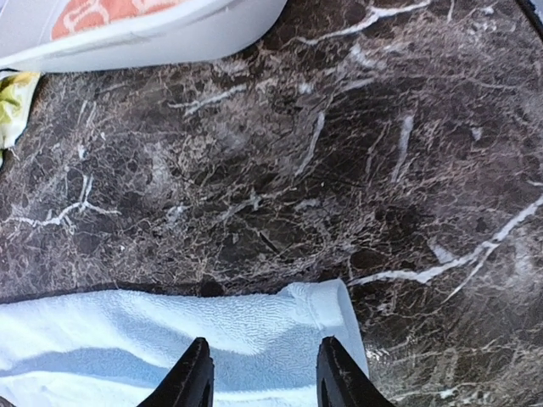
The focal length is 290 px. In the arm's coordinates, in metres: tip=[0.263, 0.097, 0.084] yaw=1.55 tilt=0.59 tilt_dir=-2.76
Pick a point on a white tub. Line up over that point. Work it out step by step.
White tub: pixel (198, 30)
Going straight down, the gripper lands at: (292, 309)
Gap right in the picture: about -0.035 m
Gap up in the picture: about 0.142 m
Picture right, in the arm's axes = (cos(yaw), sin(yaw)) = (cos(1.55), sin(1.55)) = (0.021, 1.000)
Picture up, in the arm's axes = (-sin(yaw), cos(yaw)) = (-1.000, 0.021)
Move = gap right * picture right + gap up * picture up = -0.035 * (0.021, 1.000) + 0.142 * (-1.000, 0.021) = (-0.143, -0.032) m
Goal = tip + move = (0.263, 0.097) + (-0.143, -0.032) = (0.120, 0.065) m
Distance to move = sqrt((-0.143)^2 + (-0.032)^2) = 0.147 m
Already lined up (within 0.02 m)? 0.147 >= 0.02, so no
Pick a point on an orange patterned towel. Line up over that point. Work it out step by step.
Orange patterned towel: pixel (81, 14)
Going straight down, the gripper lands at: (292, 309)
Gap right in the picture: about -0.119 m
Gap up in the picture: about 0.179 m
Picture right, in the arm's axes = (cos(yaw), sin(yaw)) = (cos(1.55), sin(1.55)) = (0.021, 1.000)
Picture up, in the arm's axes = (-sin(yaw), cos(yaw)) = (-1.000, 0.021)
Move = gap right * picture right + gap up * picture up = -0.119 * (0.021, 1.000) + 0.179 * (-1.000, 0.021) = (-0.181, -0.115) m
Goal = tip + move = (0.263, 0.097) + (-0.181, -0.115) = (0.082, -0.018) m
Distance to move = sqrt((-0.181)^2 + (-0.115)^2) = 0.214 m
Already lined up (within 0.02 m)? 0.214 >= 0.02, so no
